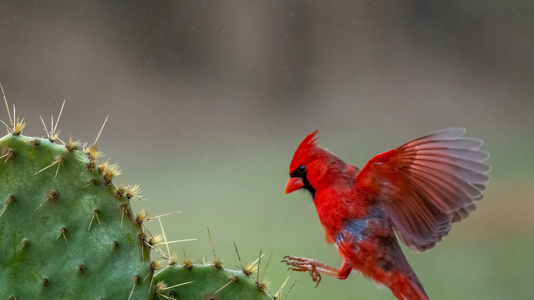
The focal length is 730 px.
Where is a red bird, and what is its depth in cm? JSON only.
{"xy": [392, 208], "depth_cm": 61.7}
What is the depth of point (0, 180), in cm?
50.1
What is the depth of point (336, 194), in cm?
59.5
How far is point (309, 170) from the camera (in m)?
0.586
